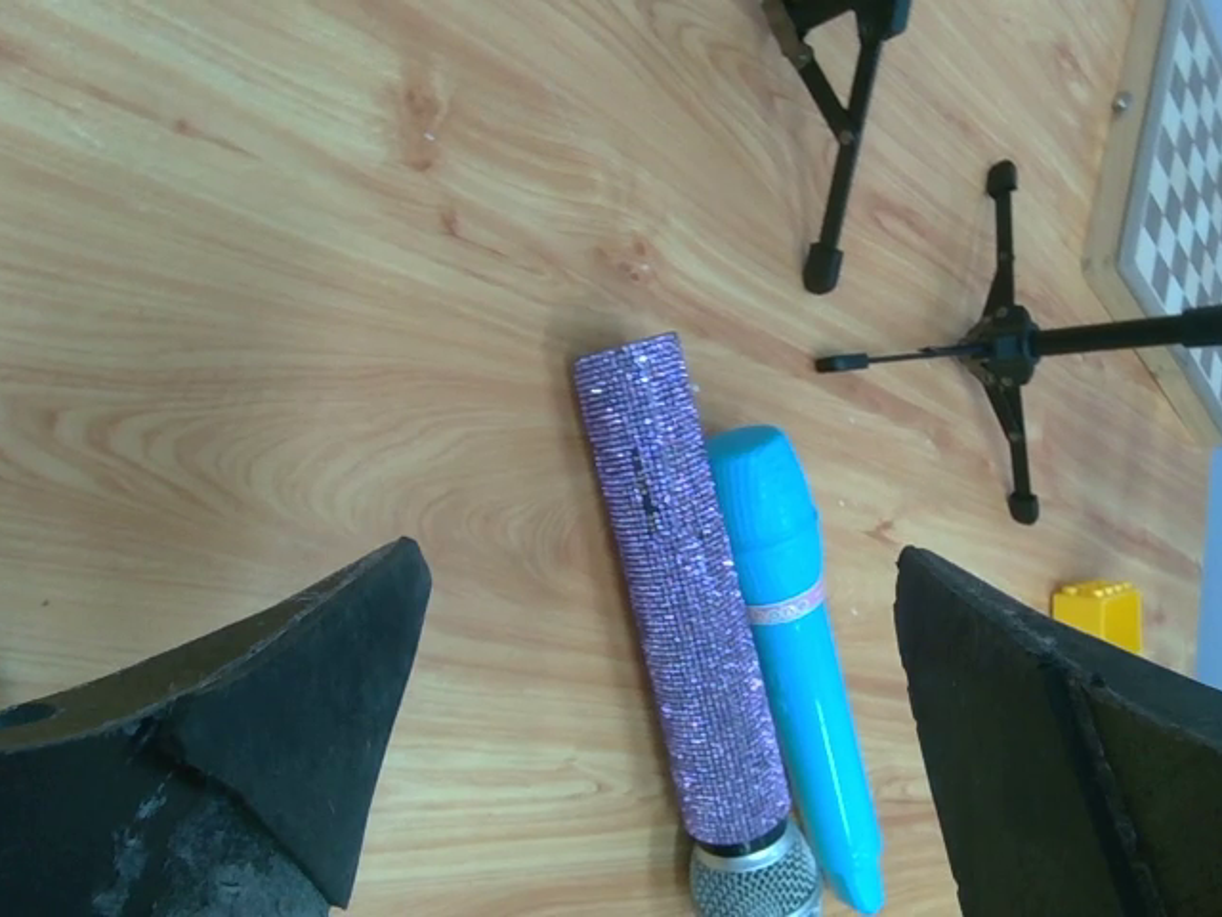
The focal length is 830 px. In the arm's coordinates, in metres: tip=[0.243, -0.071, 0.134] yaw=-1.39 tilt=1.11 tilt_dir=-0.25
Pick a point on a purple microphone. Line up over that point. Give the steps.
Purple microphone: pixel (678, 612)
Spot straight below the gripper: (377, 542)
Error right in the picture ≈ 0.094 m
Error up in the picture ≈ -0.023 m
Picture right, in the arm's axes = (cos(yaw), sin(yaw)) = (cos(-1.39), sin(-1.39)) = (0.180, -0.984)
Picture up, in the arm's axes = (-sin(yaw), cos(yaw)) = (0.984, 0.180)
Move = error right × picture right + error up × picture up = 0.094 × (0.180, -0.984) + (-0.023) × (0.984, 0.180) = (-0.006, -0.097) m
Target = tip + move = (0.243, -0.071) + (-0.006, -0.097) = (0.237, -0.168) m
Length of the move = √((-0.006)² + (-0.097)²) = 0.097 m
Lined up already (within 0.02 m)? 0.097 ≥ 0.02, so no
